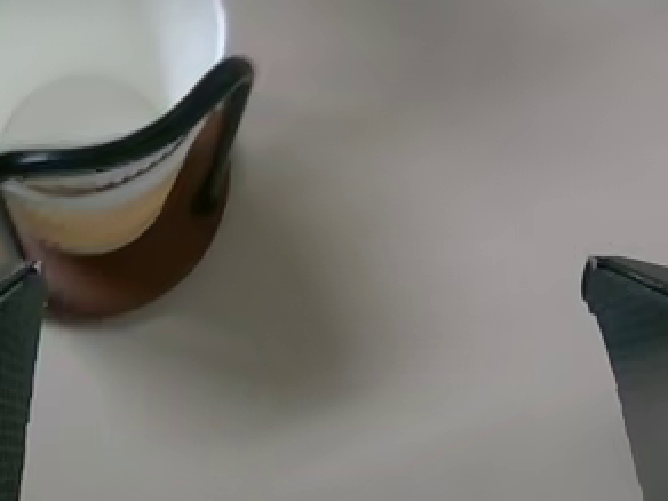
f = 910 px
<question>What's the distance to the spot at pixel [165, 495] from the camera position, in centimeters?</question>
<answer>The depth of the spot at pixel [165, 495] is 27.6 centimeters.</answer>
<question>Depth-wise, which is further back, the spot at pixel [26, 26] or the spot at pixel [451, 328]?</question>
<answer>Comparing how far the spot at pixel [26, 26] and the spot at pixel [451, 328] are from the camera, the farther is the spot at pixel [451, 328].</answer>
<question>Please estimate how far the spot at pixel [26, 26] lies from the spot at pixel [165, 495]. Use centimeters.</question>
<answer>Measured point to point, the spot at pixel [26, 26] and the spot at pixel [165, 495] are 14.5 centimeters apart.</answer>
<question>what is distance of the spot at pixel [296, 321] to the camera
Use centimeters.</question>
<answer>Seen from the camera, the spot at pixel [296, 321] lies at a depth of 29.9 centimeters.</answer>
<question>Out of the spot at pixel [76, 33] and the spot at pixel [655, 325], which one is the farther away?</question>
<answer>Depth comparison of the spot at pixel [76, 33] and the spot at pixel [655, 325]: the farther is the spot at pixel [76, 33].</answer>
